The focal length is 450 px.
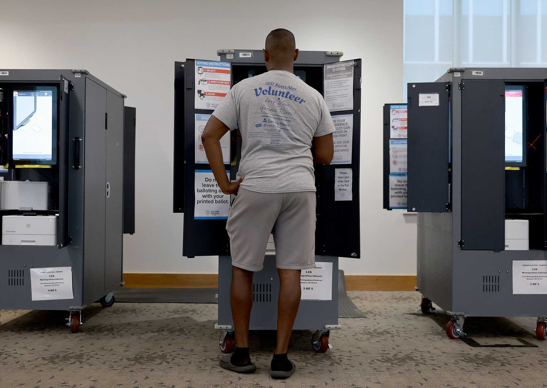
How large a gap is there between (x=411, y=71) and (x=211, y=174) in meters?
2.79

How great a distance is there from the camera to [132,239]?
432 cm

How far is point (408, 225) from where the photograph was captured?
4.31 m

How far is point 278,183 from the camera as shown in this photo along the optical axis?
6.60ft

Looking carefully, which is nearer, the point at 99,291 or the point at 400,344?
the point at 400,344

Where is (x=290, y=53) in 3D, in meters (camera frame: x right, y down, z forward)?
(0.08, -0.65, 2.11)

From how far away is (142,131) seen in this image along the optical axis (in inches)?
170

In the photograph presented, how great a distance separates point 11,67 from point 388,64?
3.61 m

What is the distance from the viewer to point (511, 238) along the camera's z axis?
9.18 ft

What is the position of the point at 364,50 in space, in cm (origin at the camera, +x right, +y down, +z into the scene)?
(86, -136, 432)

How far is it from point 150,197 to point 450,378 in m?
3.10

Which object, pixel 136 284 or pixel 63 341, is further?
pixel 136 284

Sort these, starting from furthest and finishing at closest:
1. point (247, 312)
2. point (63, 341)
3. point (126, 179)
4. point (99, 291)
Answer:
1. point (126, 179)
2. point (99, 291)
3. point (63, 341)
4. point (247, 312)

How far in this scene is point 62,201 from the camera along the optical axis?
2735 mm

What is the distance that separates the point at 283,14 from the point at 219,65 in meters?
2.21

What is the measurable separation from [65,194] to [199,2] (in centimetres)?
246

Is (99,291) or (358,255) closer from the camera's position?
(358,255)

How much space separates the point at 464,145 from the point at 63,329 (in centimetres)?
276

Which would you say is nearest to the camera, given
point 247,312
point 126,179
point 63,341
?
point 247,312

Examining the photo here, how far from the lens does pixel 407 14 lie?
14.3 ft

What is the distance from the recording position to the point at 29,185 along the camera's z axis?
2789 mm

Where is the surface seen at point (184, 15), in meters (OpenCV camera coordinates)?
(-0.85, -1.70, 4.31)

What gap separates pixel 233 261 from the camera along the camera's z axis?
6.93ft
